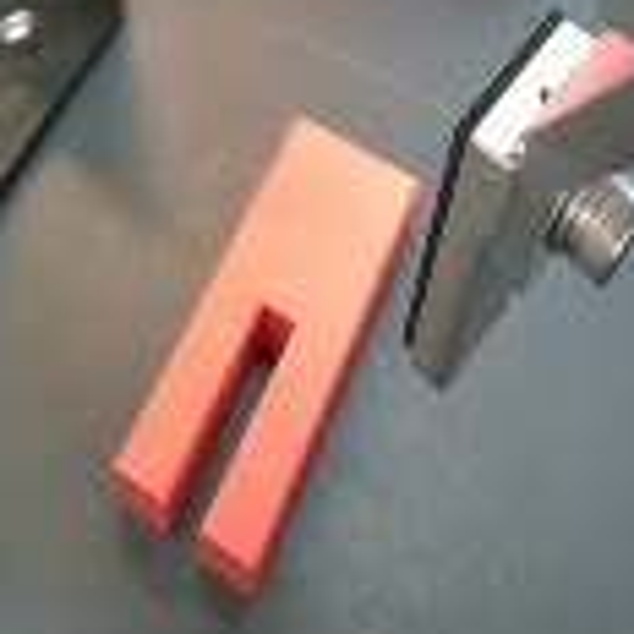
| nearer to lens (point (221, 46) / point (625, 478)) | point (625, 478) |
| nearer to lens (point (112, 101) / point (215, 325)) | point (215, 325) |
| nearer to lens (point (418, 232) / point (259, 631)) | point (259, 631) |
